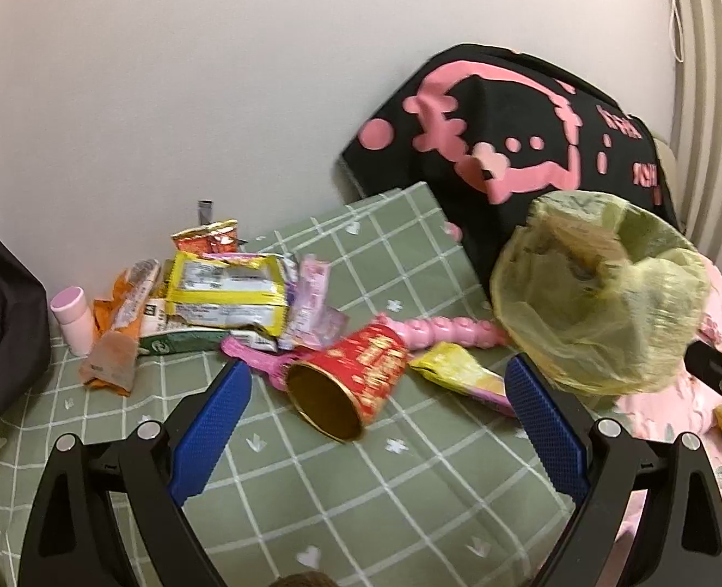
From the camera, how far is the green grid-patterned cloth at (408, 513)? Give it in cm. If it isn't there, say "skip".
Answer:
19
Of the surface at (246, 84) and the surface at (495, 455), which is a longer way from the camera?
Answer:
surface at (246, 84)
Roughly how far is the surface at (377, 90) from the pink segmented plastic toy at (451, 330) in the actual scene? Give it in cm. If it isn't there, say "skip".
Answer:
32
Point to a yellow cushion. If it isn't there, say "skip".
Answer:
skip
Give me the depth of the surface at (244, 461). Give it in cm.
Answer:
22
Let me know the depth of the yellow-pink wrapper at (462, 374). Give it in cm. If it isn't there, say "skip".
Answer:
29
